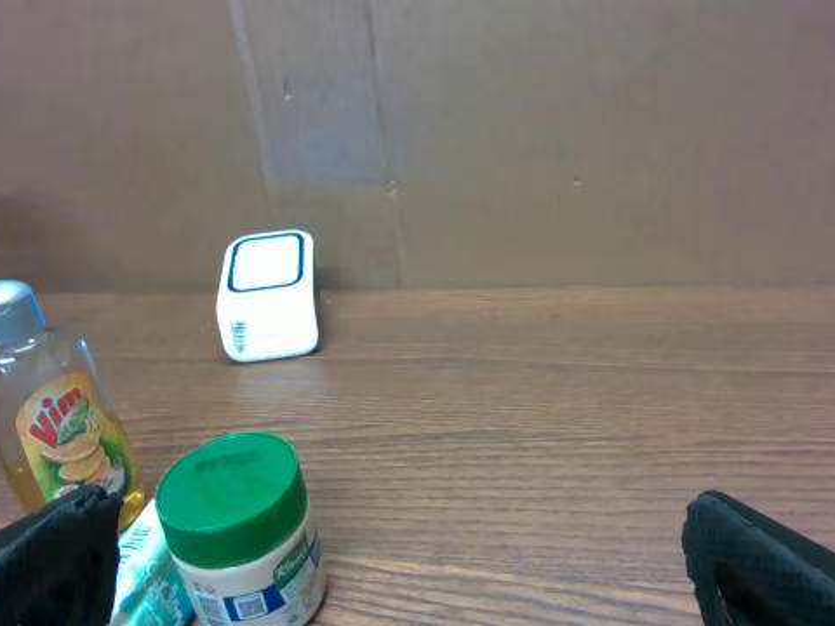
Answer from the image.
[request] If the gripper and the bottle located at (51, 426) were listed in the camera's left-to-right order, would the bottle located at (51, 426) come first?
[A] no
[B] yes
[reply] [B]
[request] Turn this photo 90° to the right: does the green-lidded white plastic jar located at (233, 496) end up below or above the bottle located at (51, 426)?
[A] above
[B] below
[reply] [B]
